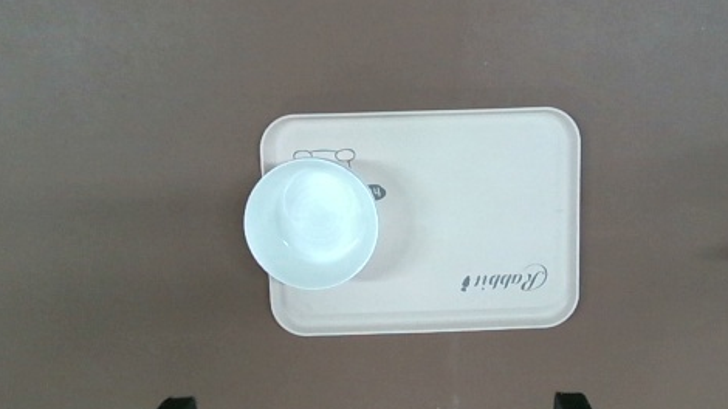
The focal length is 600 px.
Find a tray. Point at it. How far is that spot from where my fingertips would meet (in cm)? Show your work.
Where the fingertips would meet: pixel (379, 405), depth ≈ 16.4 cm
Tray: pixel (476, 188), depth ≈ 58.5 cm
Forward = object depth - fingertip depth = 58.5 - 16.4 = 42.1 cm
Right of the fingertips ≈ 6.8 cm
Down from the fingertips ≈ -5.3 cm
Distance = sqrt(forward^2 + right^2 + down^2) = sqrt(42.1^2 + 6.8^2 + (-5.3)^2) = 43.0 cm
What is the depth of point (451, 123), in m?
0.576
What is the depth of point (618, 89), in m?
0.575
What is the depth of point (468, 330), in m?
0.607
